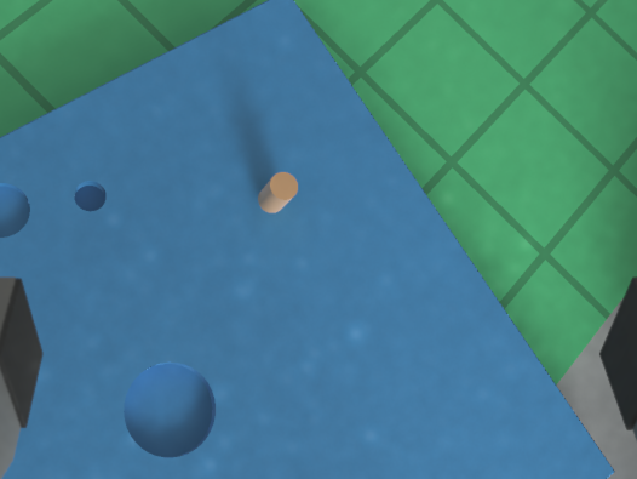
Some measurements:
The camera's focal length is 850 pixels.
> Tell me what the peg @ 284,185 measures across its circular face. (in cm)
0.8 centimetres.
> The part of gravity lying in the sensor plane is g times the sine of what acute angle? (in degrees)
21 deg.
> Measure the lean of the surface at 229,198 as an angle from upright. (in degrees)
90 deg.
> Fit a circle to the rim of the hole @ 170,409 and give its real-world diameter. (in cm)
2.6 centimetres.
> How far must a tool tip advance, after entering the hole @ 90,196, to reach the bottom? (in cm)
0.5 centimetres.
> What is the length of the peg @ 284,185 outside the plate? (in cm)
1.5 centimetres.
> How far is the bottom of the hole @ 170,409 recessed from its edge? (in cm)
0.6 centimetres.
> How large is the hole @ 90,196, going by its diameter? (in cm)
0.9 centimetres.
